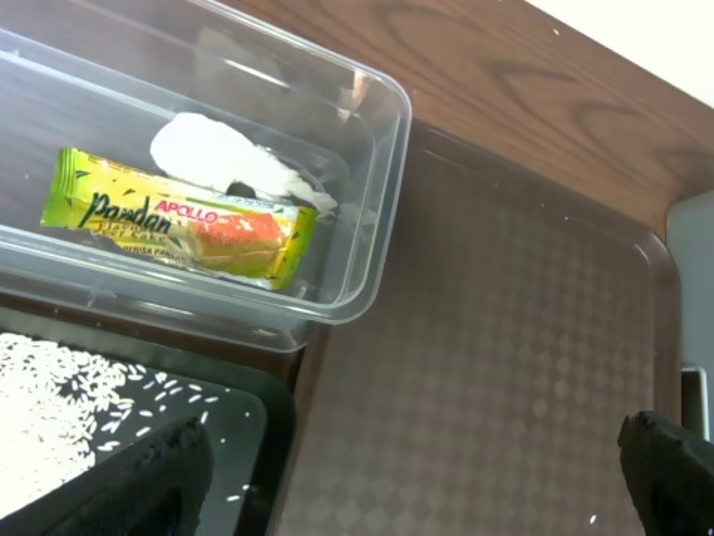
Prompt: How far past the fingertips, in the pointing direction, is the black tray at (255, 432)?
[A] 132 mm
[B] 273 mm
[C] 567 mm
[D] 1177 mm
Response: A

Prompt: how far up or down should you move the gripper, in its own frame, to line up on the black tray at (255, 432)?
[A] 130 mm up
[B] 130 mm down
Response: B

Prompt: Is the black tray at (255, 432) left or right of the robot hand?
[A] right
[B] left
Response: B

